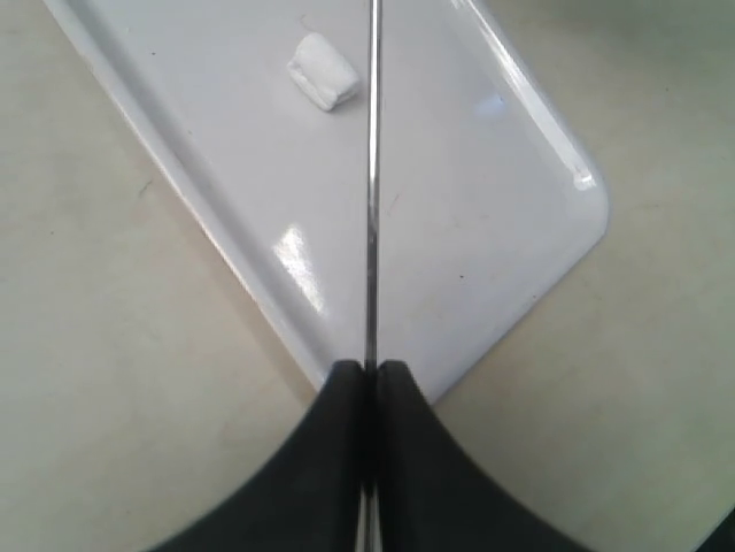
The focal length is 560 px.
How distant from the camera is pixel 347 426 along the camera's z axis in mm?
88

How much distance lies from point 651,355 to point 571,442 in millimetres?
68

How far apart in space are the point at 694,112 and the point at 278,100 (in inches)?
10.52

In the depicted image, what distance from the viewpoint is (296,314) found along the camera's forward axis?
193mm

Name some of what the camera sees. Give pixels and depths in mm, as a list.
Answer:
- skewer [373,173]: 226 mm
- tray [459,196]: 242 mm

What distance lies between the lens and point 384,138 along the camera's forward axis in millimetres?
234

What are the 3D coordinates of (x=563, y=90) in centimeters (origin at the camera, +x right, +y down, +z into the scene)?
(10.3, -8.3, 29.6)

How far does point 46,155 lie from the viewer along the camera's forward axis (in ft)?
0.58

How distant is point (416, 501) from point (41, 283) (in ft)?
0.46

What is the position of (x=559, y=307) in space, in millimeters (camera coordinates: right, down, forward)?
(86, 25, 252)

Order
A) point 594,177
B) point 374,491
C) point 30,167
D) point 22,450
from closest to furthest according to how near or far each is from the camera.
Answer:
point 374,491
point 22,450
point 30,167
point 594,177

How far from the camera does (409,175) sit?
9.20 inches

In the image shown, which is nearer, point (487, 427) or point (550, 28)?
point (487, 427)

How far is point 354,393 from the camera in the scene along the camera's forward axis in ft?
0.33

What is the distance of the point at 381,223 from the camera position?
0.22 meters

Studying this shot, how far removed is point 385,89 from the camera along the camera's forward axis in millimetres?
242

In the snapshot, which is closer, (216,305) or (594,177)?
(216,305)

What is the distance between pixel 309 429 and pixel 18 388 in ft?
0.36
